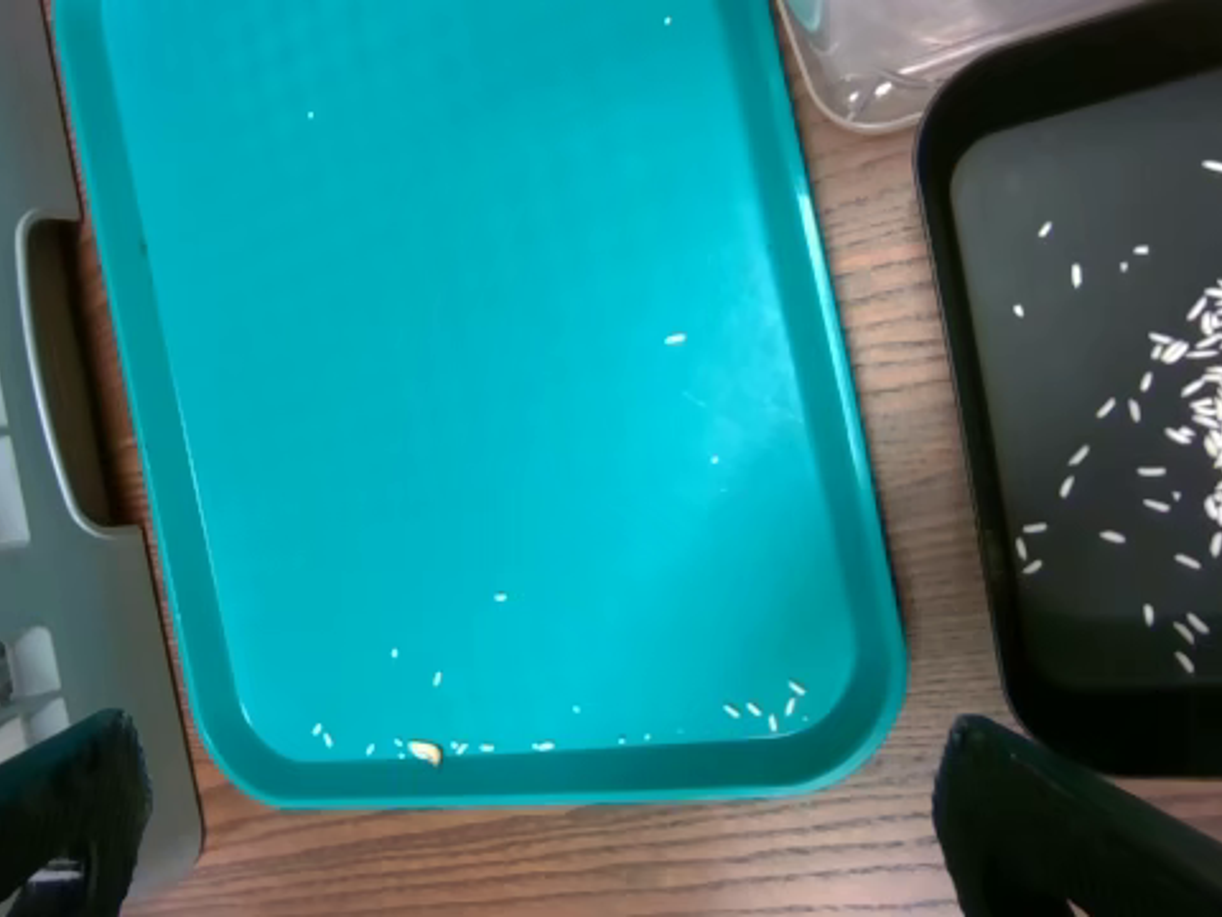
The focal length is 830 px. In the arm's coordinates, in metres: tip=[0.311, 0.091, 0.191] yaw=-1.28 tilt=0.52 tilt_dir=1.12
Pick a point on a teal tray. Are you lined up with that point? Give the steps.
Teal tray: at (497, 419)
Spot straight below the gripper: (772, 516)
Gap right in the image ≈ -0.102 m
Gap up in the image ≈ 0.030 m
Image right, in the arm's axes = (cos(yaw), sin(yaw)) = (cos(-1.28), sin(-1.28)) = (0.287, -0.958)
Image up, in the arm's axes = (-sin(yaw), cos(yaw)) = (0.958, 0.287)
Move = gap right × image right + gap up × image up = -0.102 × (0.287, -0.958) + 0.030 × (0.958, 0.287) = (-0.001, 0.106) m
New position = tip + move = (0.311, 0.091) + (-0.001, 0.106) = (0.310, 0.197) m
Distance to move = √((-0.001)² + 0.106²) = 0.106 m
Lined up (within 0.02 m)? 0.106 ≥ 0.02, so no
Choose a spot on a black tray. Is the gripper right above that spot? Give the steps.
Black tray: at (1073, 128)
Spot straight below the gripper: (772, 516)
Gap right in the image ≈ 0.080 m
Gap up in the image ≈ 0.117 m
Image right, in the arm's axes = (cos(yaw), sin(yaw)) = (cos(-1.28), sin(-1.28)) = (0.287, -0.958)
Image up, in the arm's axes = (-sin(yaw), cos(yaw)) = (0.958, 0.287)
Move = gap right × image right + gap up × image up = 0.080 × (0.287, -0.958) + 0.117 × (0.958, 0.287) = (0.135, -0.043) m
New position = tip + move = (0.311, 0.091) + (0.135, -0.043) = (0.446, 0.048) m
Distance to move = √(0.135² + (-0.043)²) = 0.142 m
Lined up (within 0.02 m)? 0.142 ≥ 0.02, so no
